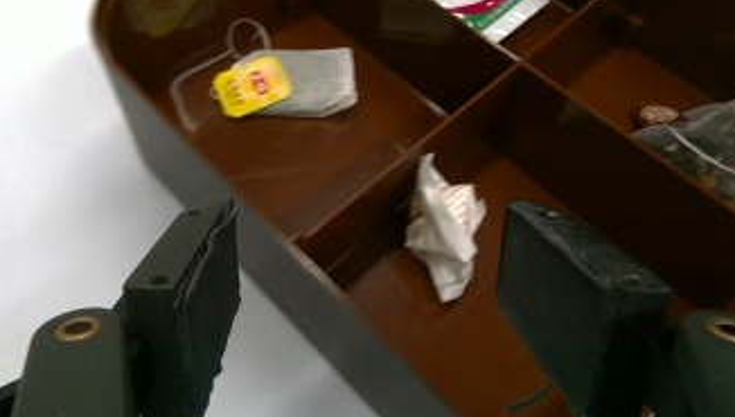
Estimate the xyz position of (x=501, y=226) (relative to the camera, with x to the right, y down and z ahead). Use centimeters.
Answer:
(5.7, 0.8, 21.5)

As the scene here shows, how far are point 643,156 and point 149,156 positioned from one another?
0.187 metres

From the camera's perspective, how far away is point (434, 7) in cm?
21.0

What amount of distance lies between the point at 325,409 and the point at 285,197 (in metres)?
0.085

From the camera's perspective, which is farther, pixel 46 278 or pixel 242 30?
pixel 242 30

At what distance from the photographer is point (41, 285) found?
175 mm

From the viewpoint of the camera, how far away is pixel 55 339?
0.061 m

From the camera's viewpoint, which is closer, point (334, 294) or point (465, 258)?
point (334, 294)

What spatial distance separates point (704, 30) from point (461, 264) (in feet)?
0.620

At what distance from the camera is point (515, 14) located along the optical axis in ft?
0.915

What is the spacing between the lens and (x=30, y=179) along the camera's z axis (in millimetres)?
194

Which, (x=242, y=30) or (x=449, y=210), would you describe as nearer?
(x=449, y=210)

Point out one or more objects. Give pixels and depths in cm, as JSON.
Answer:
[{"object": "crumpled white wrapper", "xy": [443, 226], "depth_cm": 17.1}, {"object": "pyramid tea bag", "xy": [711, 134], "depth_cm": 22.9}, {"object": "yellow tag", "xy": [258, 84], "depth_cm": 22.3}, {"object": "brown four-compartment tray", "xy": [188, 167], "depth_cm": 15.7}]

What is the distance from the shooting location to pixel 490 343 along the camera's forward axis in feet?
0.618

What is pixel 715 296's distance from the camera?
0.199 metres

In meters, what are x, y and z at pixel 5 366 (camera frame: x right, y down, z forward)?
(-0.126, 0.055, 0.159)

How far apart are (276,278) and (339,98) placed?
0.331ft

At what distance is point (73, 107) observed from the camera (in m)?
0.215
